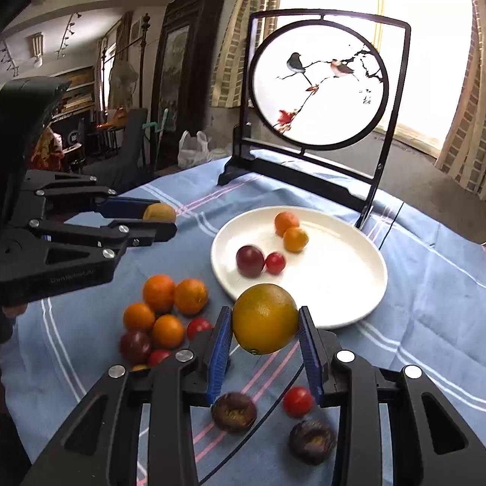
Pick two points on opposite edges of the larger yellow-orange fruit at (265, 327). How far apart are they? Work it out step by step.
Physical span: about 3.8 cm
Endpoints: (265, 283), (265, 354)
Apparent span = 354 - 283 = 71 px
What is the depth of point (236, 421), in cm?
16.2
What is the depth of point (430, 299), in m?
0.313
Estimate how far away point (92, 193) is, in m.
0.134
